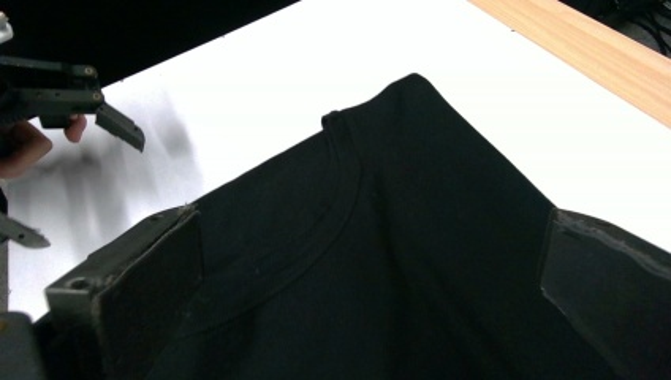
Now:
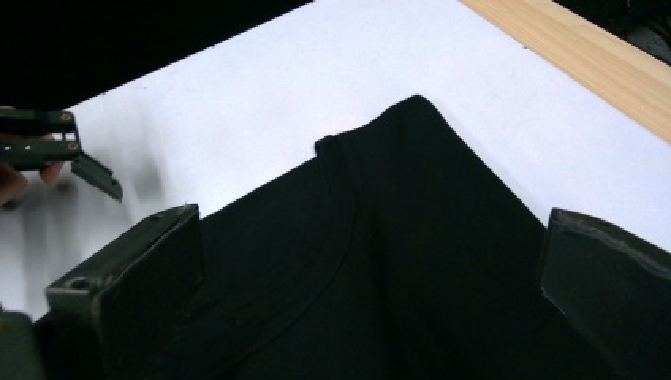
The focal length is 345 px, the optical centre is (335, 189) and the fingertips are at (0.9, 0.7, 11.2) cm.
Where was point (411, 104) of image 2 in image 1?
[409, 82]
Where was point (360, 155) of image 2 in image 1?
[363, 128]
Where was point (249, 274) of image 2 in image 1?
[265, 232]
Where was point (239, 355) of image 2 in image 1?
[259, 298]
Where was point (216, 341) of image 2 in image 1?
[237, 287]
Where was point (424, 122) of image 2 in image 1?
[422, 98]
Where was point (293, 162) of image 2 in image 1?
[302, 135]
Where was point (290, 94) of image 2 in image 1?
[298, 75]
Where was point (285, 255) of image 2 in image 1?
[297, 215]
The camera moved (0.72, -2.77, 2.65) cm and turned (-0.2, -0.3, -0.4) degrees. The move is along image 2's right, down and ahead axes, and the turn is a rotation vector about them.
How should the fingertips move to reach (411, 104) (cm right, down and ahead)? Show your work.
Same point in image 1: (409, 82)
Lens distortion: small
With the camera's turn undone = (409, 82) rotated by (0.2, 0.3, 0.4) degrees = (412, 81)
Parallax in y = 81 − 104 = -23 px
Pixels from centre = 81 − 189 = -108 px
Depth = (focal length × move down − pixels from centre × move ahead) ÷ parallax = (345 × (-2.77) − (-108) × 2.65) ÷ (-23) = (-955.65 − (-286.2)) ÷ (-23) = -669.45 ÷ (-23) = 29.1 cm
Right of the camera = (x − centre x) × depth ÷ focal length = (411 − 335) × 29.1 ÷ 345 = 6.4 cm
Down from the camera = (y − centre y) × depth ÷ focal length = (104 − 189) × 29.1 ÷ 345 = -7.2 cm
Offset = (right, down, depth) − fingertips = (6.4, -7.2, 29.1) − (0.9, 0.7, 11.2) = (5.5, -7.9, 17.9) cm
Would closing now pinch that exact spot? no
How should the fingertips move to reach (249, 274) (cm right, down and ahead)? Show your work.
Same point in image 1: (265, 232)
Lens distortion: small
With the camera's turn undone = (265, 232) rotated by (0.2, 0.3, 0.4) degrees = (267, 230)
Parallax in y = 230 − 274 = -44 px
Pixels from centre = 230 − 189 = 41 px
Depth = (focal length × move down − pixels from centre × move ahead) ÷ parallax = (345 × (-2.77) − 41 × 2.65) ÷ (-44) = (-955.65 − 108.65) ÷ (-44) = -1064.3 ÷ (-44) = 24.2 cm
Right of the camera = (x − centre x) × depth ÷ focal length = (249 − 335) × 24.2 ÷ 345 = -6.0 cm
Down from the camera = (y − centre y) × depth ÷ focal length = (274 − 189) × 24.2 ÷ 345 = 6.0 cm
Offset = (right, down, depth) − fingertips = (-6.0, 6.0, 24.2) − (0.9, 0.7, 11.2) = (-6.9, 5.3, 13.0) cm
Would closing now pinch that exact spot? no
